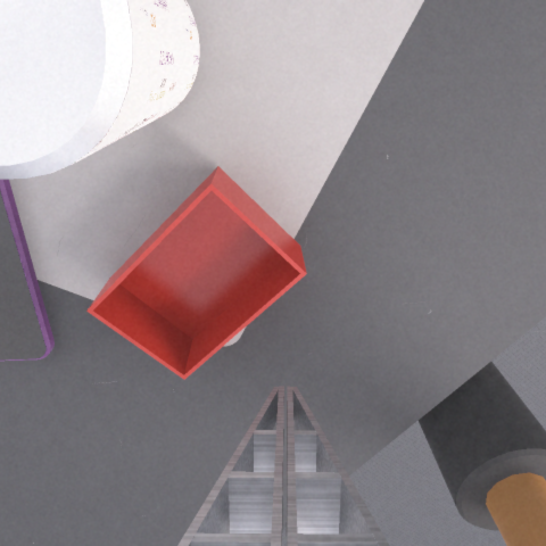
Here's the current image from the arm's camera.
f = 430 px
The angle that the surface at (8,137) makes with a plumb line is 90°.
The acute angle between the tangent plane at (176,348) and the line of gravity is 0°.
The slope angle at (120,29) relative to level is 45°.
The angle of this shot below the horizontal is 64°.
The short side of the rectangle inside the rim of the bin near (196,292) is 6 centimetres.
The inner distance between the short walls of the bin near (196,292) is 9 centimetres.
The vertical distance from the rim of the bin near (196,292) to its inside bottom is 3 centimetres.
